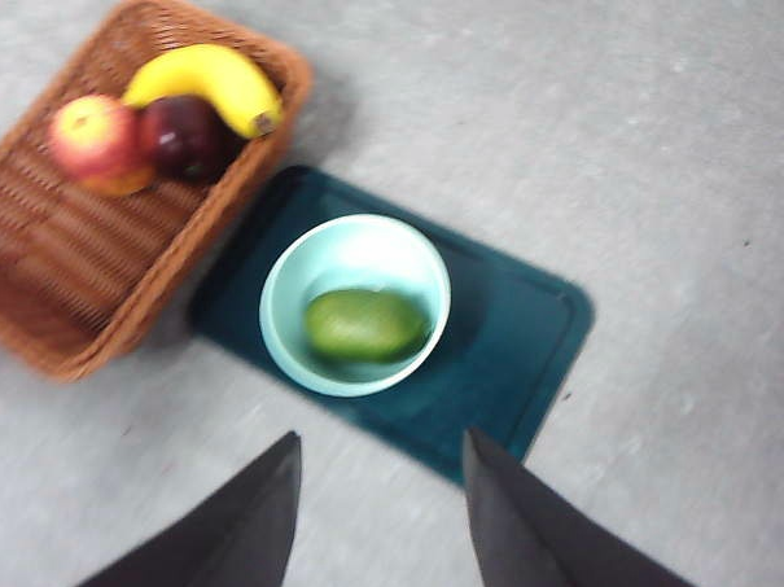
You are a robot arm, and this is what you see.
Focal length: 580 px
<question>How big is the sideways gap from the hand to the woven wicker basket at (70,245), and which way (meters)? Format: JSON Count right as positive.</question>
<answer>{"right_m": -0.249}</answer>
<question>Which horizontal and vertical shift centers the end effector on the yellow banana at (206,82) (meters)? Format: JSON Count right and down as positive.</question>
<answer>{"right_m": -0.125, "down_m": -0.072}</answer>
<question>Relative to my fingertips, how far to the side is the teal ceramic bowl at (296,279) (meters)? Format: JSON Positive means right.</question>
<answer>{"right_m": -0.057}</answer>
<question>How far left or right should I steer the arm to line up with the dark rectangular tray at (512,351) (meters)? Format: JSON Use signs: + is right.</question>
<answer>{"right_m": 0.091}</answer>
<question>how far forward must the claw go to be level with the teal ceramic bowl at (296,279)
Use meters. Format: JSON</question>
<answer>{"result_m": 0.273}</answer>
